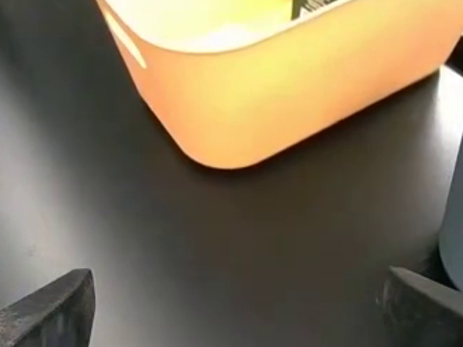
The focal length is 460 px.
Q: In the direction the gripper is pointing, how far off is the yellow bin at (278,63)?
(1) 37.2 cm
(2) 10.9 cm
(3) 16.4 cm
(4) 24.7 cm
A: 3
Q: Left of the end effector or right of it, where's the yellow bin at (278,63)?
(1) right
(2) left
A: 1
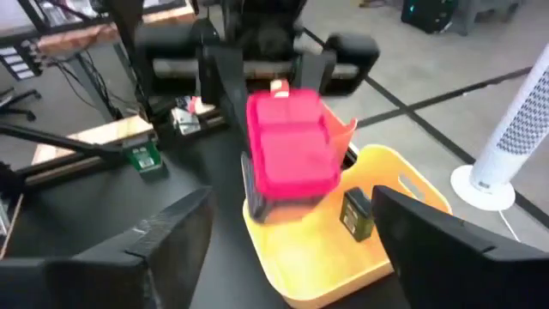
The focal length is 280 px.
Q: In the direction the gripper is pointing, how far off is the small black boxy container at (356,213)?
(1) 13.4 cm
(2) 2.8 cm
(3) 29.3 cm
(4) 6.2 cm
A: 3
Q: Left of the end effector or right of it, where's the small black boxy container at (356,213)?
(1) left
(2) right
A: 2
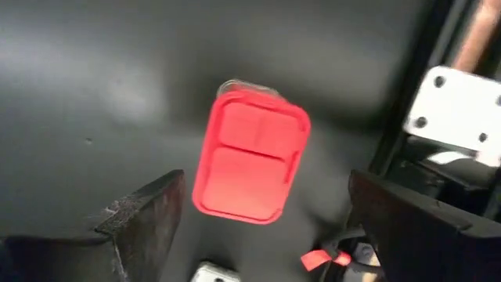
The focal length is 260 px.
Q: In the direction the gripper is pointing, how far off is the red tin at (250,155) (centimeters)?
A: 1.4 cm.
